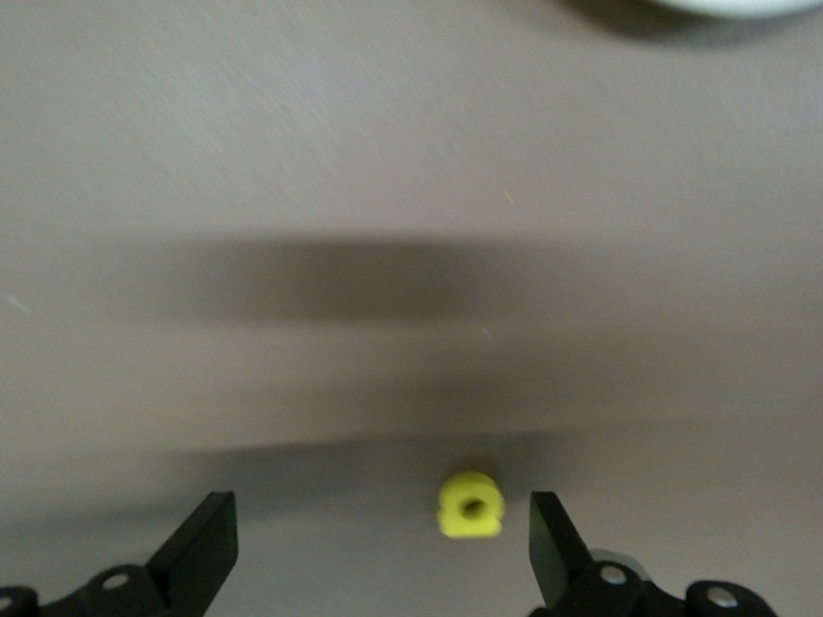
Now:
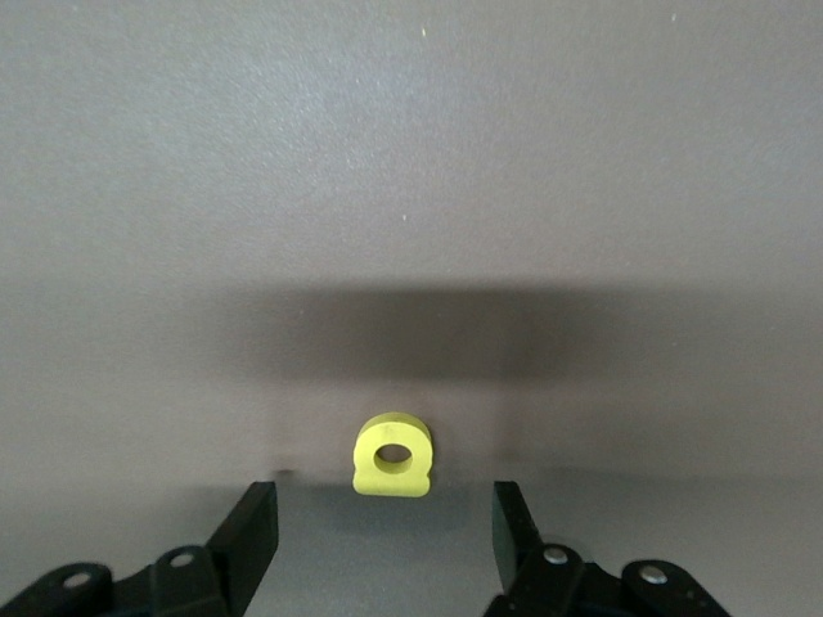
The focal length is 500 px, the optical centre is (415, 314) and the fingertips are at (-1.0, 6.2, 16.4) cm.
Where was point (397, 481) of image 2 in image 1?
[472, 525]
